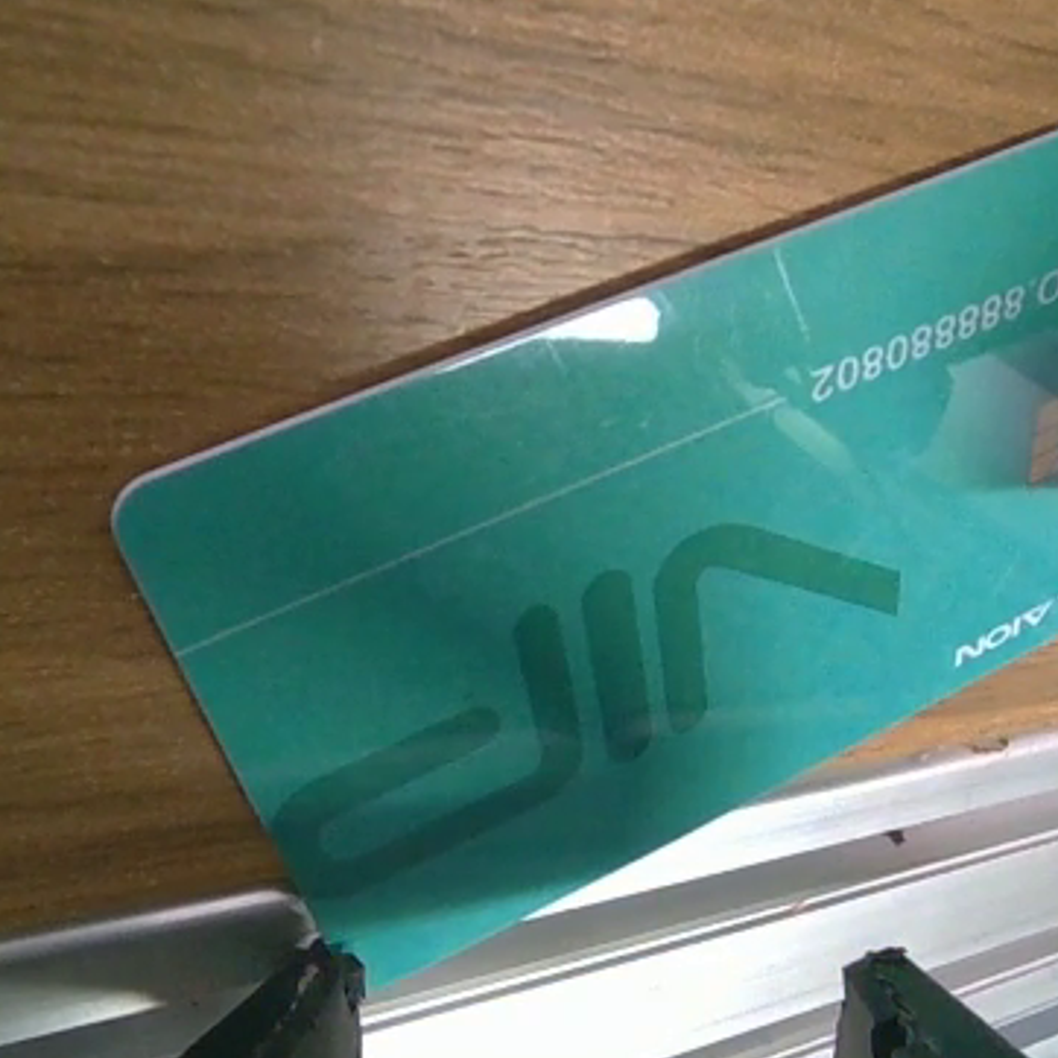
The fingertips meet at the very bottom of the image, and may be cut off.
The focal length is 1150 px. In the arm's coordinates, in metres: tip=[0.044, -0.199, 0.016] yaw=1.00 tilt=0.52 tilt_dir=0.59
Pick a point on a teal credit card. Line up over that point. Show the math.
Teal credit card: at (512, 612)
Spot straight below the gripper: (529, 925)
Gap right in the image ~ 0.000 m
Gap up in the image ~ 0.036 m
Image right, in the arm's axes = (cos(yaw), sin(yaw)) = (cos(1.00), sin(1.00)) = (0.540, 0.841)
Image up, in the arm's axes = (-sin(yaw), cos(yaw)) = (-0.841, 0.540)
Move = gap right * image right + gap up * image up = 0.000 * (0.540, 0.841) + 0.036 * (-0.841, 0.540) = (-0.030, 0.019) m
New position = tip + move = (0.044, -0.199) + (-0.030, 0.019) = (0.014, -0.180) m
Distance to move = sqrt((-0.030)**2 + 0.019**2) = 0.036 m
Lined up before the move (within 0.02 m)? 0.036 >= 0.02, so no
